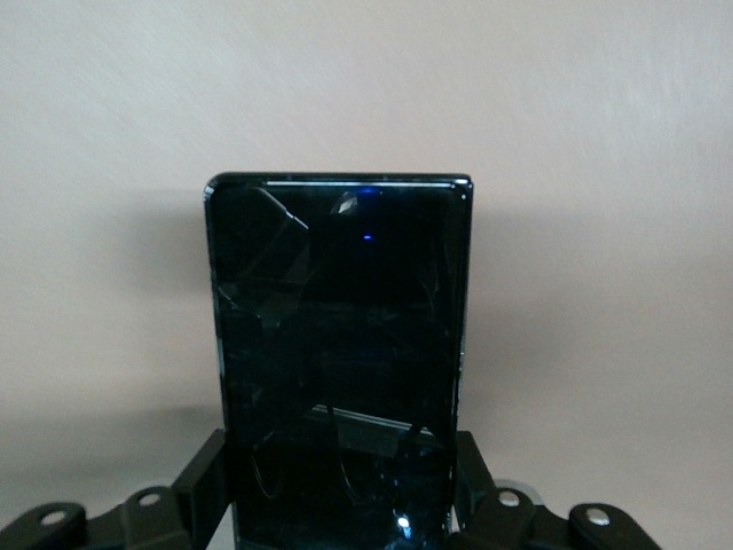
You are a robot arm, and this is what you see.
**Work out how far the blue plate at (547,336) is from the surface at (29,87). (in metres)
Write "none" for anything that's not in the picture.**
none

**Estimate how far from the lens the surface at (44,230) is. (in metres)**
0.155

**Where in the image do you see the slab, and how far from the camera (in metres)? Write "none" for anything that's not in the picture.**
(337,344), 0.127 metres

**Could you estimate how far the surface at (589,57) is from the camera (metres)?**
0.171

